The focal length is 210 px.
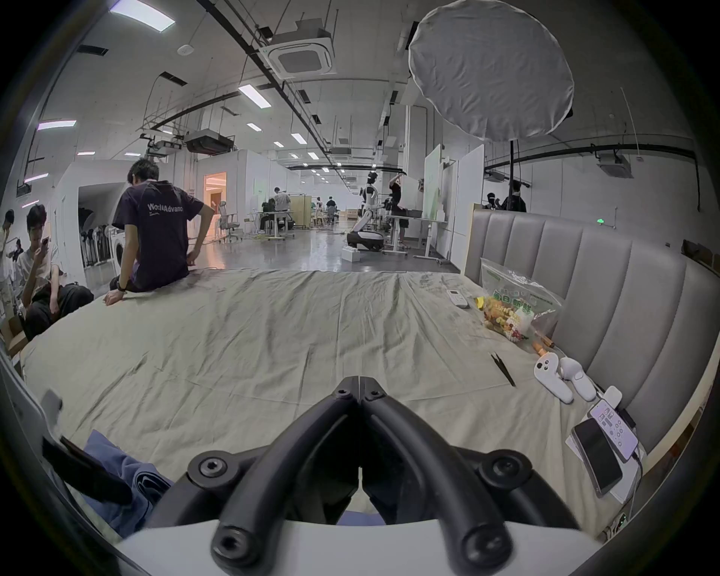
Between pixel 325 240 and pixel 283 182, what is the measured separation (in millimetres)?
3325

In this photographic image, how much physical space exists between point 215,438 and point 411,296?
2.309 feet

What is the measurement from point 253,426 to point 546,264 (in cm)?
80.4

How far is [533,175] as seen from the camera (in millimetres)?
4949

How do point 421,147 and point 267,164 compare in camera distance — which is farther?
point 267,164

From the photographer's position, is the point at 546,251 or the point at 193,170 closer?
the point at 546,251

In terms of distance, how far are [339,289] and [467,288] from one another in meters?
0.54

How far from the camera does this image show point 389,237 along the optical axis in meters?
4.55

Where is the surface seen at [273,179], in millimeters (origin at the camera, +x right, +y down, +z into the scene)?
(-2991, -3758, 6335)

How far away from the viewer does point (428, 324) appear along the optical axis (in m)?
0.57

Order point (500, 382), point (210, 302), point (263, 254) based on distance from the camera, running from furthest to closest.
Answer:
1. point (263, 254)
2. point (210, 302)
3. point (500, 382)

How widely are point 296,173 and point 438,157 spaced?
5051 mm

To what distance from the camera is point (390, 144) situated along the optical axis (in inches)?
235.26

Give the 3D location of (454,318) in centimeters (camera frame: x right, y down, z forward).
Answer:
(28.2, 9.2, 59.6)

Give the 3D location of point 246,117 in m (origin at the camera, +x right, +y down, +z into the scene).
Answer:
(-3.707, -5.525, 4.777)

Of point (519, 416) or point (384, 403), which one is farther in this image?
point (519, 416)

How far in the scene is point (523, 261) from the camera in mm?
586

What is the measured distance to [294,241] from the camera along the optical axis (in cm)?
489.4

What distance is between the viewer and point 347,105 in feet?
16.97

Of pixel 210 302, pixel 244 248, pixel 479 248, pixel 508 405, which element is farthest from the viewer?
pixel 244 248

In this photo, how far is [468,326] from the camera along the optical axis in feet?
1.83

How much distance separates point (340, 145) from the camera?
637.1 centimetres

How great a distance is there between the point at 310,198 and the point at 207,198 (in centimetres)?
369.2
